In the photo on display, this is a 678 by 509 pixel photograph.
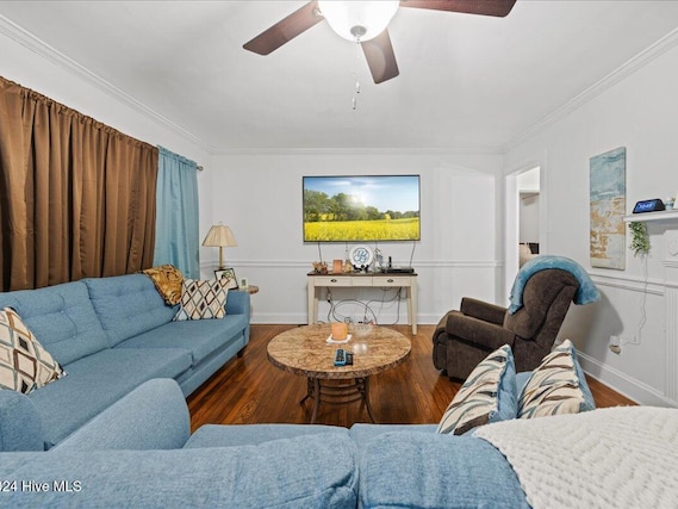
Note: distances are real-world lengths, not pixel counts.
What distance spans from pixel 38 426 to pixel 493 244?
15.0 feet

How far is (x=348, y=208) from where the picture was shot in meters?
4.40

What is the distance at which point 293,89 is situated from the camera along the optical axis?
2730mm

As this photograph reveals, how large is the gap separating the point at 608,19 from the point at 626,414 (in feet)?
7.47

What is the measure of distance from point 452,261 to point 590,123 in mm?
2209

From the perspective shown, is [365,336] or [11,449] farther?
[365,336]

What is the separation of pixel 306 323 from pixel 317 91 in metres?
2.89

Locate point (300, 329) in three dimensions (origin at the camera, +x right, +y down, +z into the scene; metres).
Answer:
(-0.28, 0.57, 2.48)

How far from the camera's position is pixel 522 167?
3771mm

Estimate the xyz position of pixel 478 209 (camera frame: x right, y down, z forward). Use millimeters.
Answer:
(1928, -623, 4373)

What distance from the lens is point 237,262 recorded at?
15.2 ft

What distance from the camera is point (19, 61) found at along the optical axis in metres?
2.12

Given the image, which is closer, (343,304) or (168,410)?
(168,410)

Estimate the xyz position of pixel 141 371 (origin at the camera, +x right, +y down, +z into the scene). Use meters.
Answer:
(-1.07, 0.63, 1.81)

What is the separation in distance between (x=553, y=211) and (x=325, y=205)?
2671mm

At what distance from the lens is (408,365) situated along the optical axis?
299 cm

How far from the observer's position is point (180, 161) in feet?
12.2

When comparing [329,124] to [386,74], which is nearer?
[386,74]

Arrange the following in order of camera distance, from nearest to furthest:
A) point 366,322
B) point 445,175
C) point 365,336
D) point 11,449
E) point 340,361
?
point 11,449
point 340,361
point 365,336
point 366,322
point 445,175

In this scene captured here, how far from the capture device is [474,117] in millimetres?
3263

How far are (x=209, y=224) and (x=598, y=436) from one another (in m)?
4.60

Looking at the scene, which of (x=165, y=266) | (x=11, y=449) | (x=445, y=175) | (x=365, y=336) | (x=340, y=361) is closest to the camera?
(x=11, y=449)

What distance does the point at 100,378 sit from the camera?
1716mm
